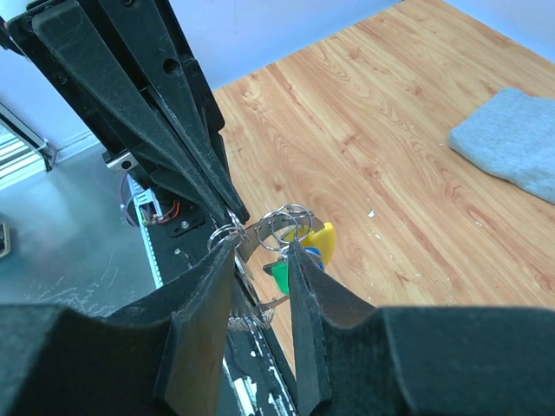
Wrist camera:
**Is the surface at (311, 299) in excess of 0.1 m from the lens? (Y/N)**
N

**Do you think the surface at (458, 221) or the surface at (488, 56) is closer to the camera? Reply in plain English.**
The surface at (458, 221) is nearer.

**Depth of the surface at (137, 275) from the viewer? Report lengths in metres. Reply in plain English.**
About 0.585 m from the camera.

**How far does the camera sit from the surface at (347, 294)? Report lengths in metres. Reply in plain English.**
Depth: 0.088 m.

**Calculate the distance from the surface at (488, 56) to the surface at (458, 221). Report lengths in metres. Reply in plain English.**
They're about 0.406 m apart.

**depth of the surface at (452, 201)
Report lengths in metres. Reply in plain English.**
Maybe 0.542 m.

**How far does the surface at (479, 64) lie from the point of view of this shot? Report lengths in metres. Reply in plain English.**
Estimated at 0.686 m.

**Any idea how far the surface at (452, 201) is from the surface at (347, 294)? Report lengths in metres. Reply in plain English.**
roughly 0.528 m

